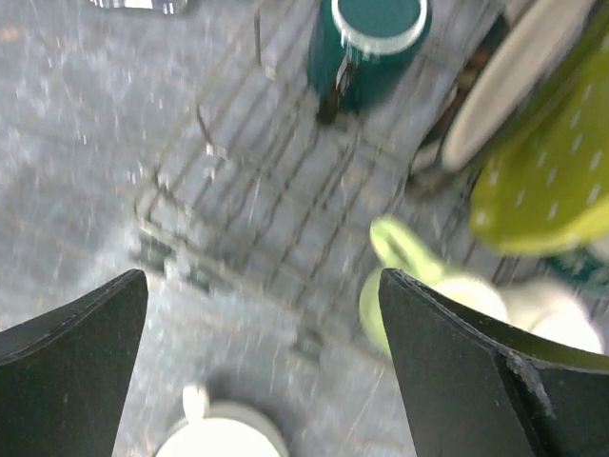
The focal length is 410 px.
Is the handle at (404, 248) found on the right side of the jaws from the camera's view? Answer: Yep
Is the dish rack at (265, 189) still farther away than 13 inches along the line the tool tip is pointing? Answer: Nope
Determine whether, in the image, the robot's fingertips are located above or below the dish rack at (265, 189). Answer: Below
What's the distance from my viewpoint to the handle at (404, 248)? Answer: 10.9 inches
